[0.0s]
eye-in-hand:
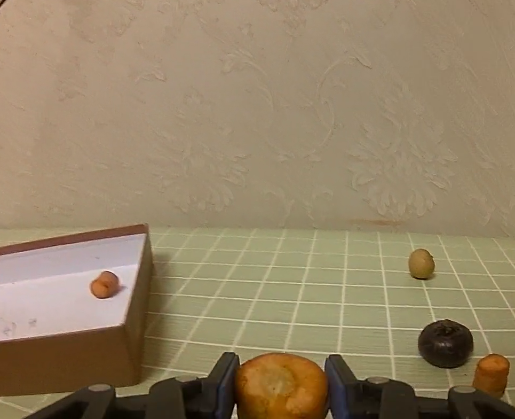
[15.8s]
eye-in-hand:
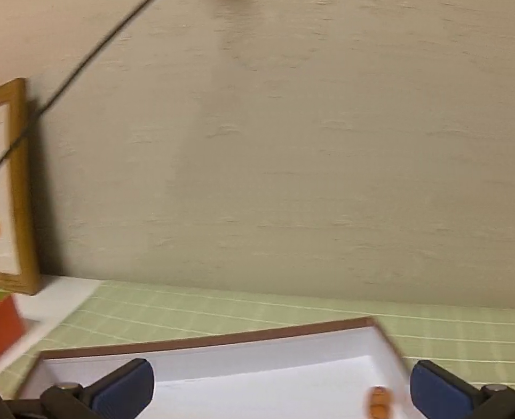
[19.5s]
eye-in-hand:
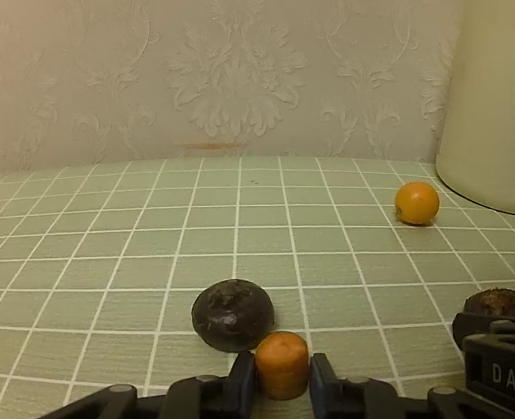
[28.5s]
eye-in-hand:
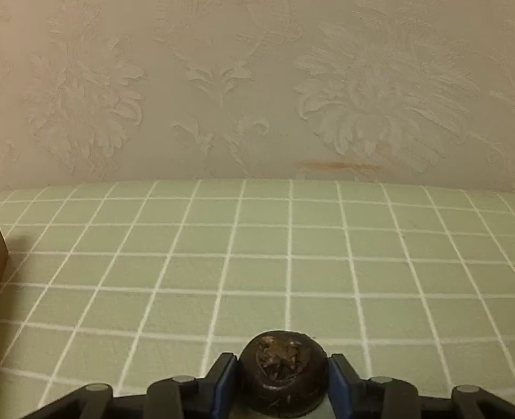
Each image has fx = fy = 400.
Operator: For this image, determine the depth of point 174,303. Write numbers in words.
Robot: Two hundred three millimetres.
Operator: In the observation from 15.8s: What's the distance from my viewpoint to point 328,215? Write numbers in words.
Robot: Four hundred seventy-five millimetres.
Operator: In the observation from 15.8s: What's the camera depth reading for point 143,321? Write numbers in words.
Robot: Four hundred fifty-one millimetres.
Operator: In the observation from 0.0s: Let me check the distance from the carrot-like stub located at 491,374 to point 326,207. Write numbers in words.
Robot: Three hundred thirty-five millimetres.
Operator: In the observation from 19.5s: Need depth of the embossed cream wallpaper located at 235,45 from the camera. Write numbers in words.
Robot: Three hundred seventy-nine millimetres.
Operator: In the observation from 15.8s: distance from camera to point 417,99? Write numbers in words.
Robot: Four hundred seven millimetres.
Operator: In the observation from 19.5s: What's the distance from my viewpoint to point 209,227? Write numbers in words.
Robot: Two hundred eighty millimetres.
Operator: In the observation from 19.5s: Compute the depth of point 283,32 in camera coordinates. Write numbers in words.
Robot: Three hundred seventy-three millimetres.
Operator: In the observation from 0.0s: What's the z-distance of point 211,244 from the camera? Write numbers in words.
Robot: Four hundred sixty-two millimetres.
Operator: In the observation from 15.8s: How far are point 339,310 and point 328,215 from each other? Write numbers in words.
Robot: One hundred fifteen millimetres.
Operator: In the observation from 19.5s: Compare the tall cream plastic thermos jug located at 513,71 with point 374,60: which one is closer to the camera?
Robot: The tall cream plastic thermos jug located at 513,71.
